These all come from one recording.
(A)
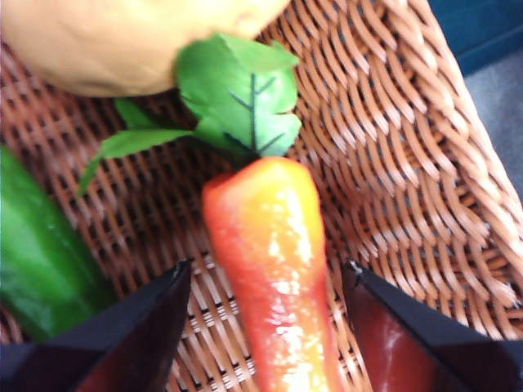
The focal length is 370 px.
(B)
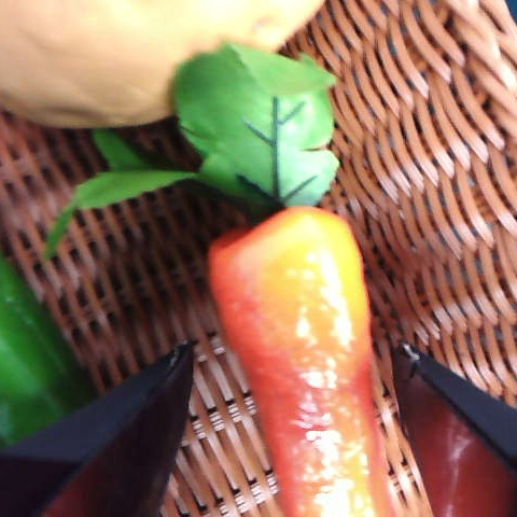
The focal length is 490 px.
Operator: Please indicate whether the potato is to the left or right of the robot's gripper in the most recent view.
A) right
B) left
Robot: B
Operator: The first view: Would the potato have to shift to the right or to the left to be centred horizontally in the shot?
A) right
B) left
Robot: A
